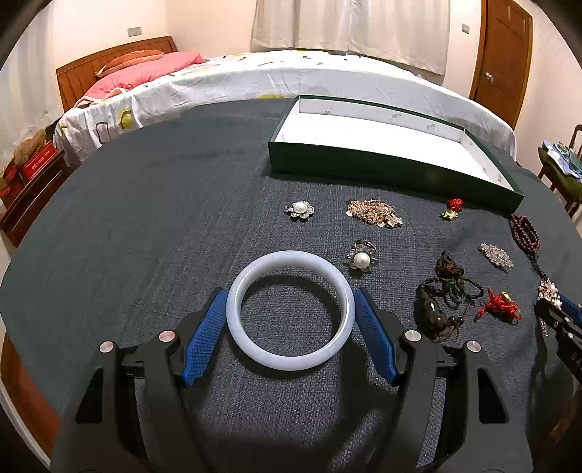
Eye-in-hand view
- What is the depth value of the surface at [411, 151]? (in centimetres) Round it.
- 27 centimetres
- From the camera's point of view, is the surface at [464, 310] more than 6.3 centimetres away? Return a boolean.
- true
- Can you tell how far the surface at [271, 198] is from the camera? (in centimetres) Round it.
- 20 centimetres
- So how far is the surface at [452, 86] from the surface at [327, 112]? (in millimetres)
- 2099 millimetres
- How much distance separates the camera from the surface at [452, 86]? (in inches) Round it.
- 52 inches
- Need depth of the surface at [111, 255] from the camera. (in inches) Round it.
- 6 inches
